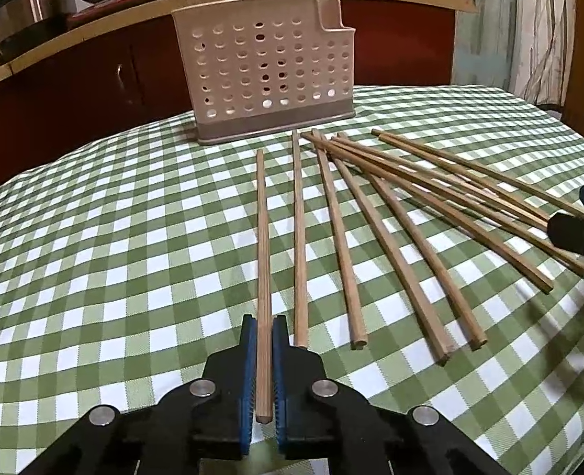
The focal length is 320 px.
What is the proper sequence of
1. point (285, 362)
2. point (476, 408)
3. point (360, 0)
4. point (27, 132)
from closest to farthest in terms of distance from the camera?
1. point (285, 362)
2. point (476, 408)
3. point (360, 0)
4. point (27, 132)

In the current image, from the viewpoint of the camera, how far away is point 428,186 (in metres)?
0.230

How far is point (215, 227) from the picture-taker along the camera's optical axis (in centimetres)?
21.3

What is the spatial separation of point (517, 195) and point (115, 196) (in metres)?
0.355

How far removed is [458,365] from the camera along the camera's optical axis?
0.129 meters

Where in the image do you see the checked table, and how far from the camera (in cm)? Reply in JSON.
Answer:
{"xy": [56, 274], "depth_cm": 18.4}

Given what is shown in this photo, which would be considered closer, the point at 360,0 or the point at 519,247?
the point at 519,247

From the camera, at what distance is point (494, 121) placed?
0.363m

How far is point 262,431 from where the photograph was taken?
0.114 meters

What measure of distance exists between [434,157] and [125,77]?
66.0 cm

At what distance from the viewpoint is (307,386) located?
0.250ft

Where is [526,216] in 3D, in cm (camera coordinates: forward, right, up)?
(19.9, 18.0, 1.7)

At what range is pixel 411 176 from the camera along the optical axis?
238mm

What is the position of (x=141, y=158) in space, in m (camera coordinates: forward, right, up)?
(0.309, -0.159, 0.085)

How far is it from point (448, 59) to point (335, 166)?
0.598 meters

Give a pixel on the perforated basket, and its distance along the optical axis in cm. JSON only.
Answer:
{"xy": [265, 65], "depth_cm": 28.2}

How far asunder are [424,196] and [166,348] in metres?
0.194

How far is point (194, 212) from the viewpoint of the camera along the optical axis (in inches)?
8.93

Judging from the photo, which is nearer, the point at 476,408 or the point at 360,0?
the point at 476,408
